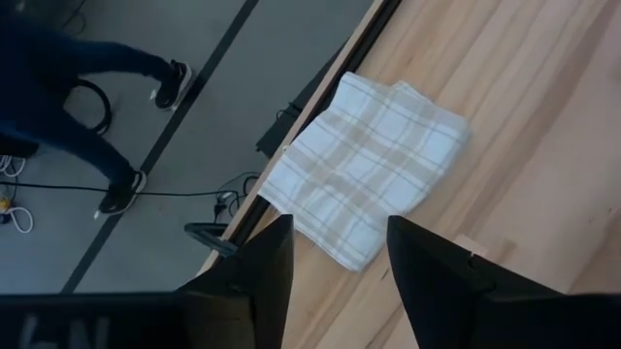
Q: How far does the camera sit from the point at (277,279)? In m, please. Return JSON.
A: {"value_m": 0.078}
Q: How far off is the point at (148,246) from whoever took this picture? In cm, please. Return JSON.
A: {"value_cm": 156.9}
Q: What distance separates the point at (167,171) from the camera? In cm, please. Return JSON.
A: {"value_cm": 161.1}
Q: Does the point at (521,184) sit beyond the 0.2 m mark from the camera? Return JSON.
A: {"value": true}
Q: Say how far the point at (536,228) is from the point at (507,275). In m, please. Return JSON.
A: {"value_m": 0.415}
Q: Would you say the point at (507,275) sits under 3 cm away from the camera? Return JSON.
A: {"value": false}
